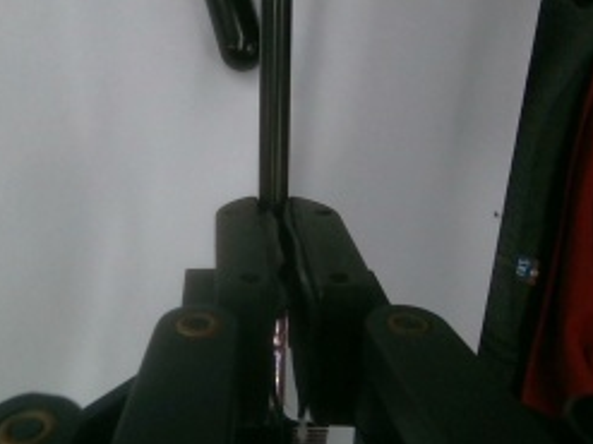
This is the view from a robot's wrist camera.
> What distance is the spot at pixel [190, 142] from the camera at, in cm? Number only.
17.8
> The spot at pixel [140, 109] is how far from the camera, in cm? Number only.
17.6
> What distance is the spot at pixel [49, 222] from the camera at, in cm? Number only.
16.3
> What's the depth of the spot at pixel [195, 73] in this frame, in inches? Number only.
7.2
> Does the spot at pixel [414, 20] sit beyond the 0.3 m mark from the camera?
no
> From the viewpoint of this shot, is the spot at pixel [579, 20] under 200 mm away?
no
